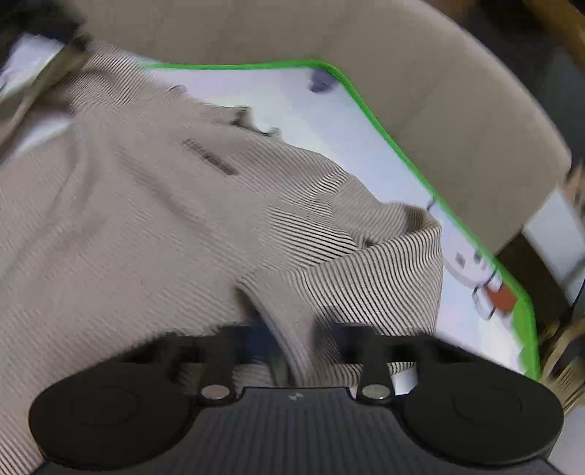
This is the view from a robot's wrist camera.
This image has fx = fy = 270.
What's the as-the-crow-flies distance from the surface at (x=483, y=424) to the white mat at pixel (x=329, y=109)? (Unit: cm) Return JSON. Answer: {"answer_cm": 43.0}
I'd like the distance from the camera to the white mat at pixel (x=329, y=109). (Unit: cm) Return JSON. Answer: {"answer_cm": 38.6}
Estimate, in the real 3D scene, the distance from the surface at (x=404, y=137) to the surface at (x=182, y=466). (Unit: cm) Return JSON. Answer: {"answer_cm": 47.9}
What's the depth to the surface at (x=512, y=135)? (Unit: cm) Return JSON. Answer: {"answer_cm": 34.5}
